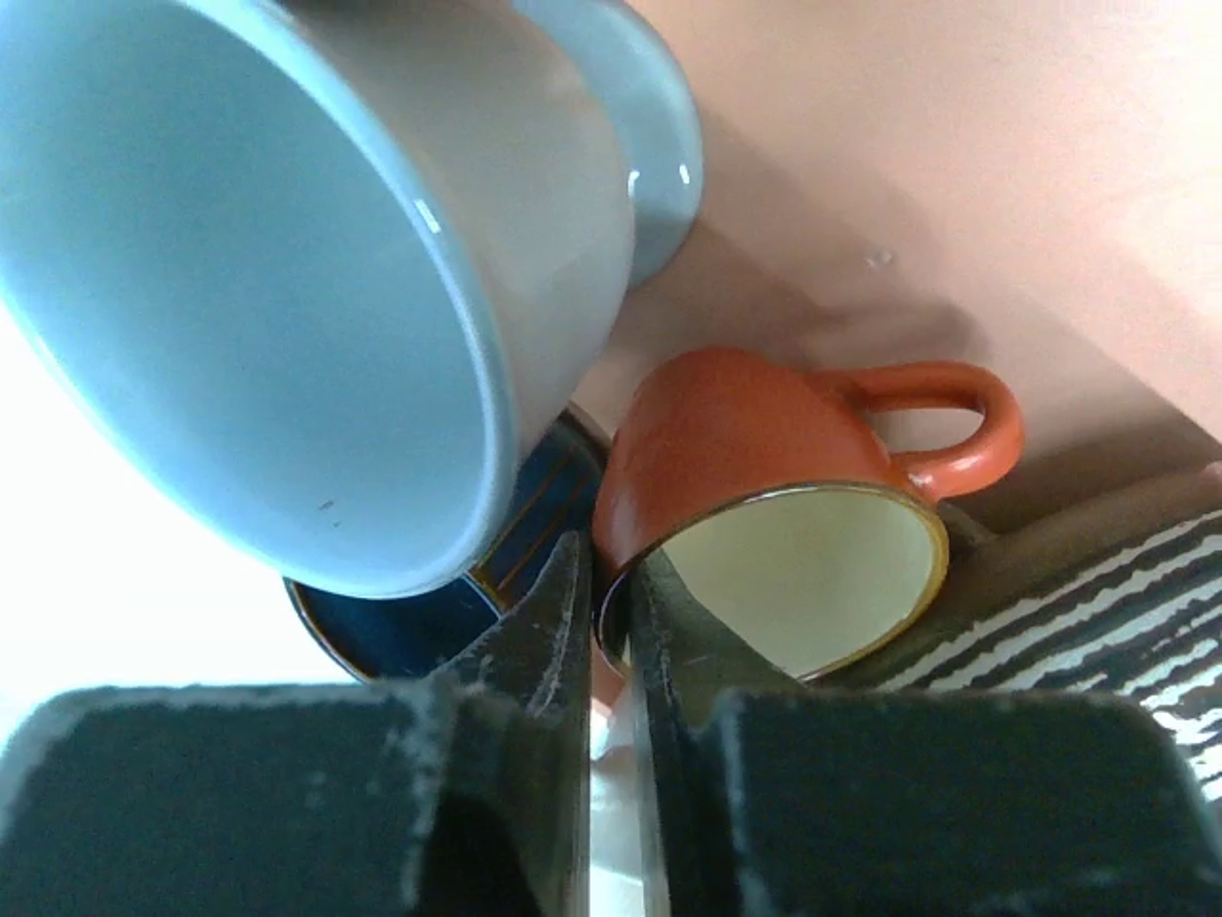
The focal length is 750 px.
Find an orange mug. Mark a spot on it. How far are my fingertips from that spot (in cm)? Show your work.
Where the fingertips would meet: pixel (613, 548), depth ≈ 14.9 cm
Orange mug: pixel (753, 472), depth ≈ 11.9 cm
Ahead = object depth - fingertip depth = 11.9 - 14.9 = -3.0 cm
Right of the fingertips ≈ 2.2 cm
Down from the fingertips ≈ -1.5 cm
Straight-line distance = √(ahead² + right² + down²) = √((-3.0)² + 2.2² + (-1.5)²) = 4.0 cm
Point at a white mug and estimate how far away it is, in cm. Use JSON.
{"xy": [256, 348], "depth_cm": 12.2}
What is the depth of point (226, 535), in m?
0.118
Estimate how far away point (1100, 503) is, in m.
0.138
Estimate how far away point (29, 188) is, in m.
0.095
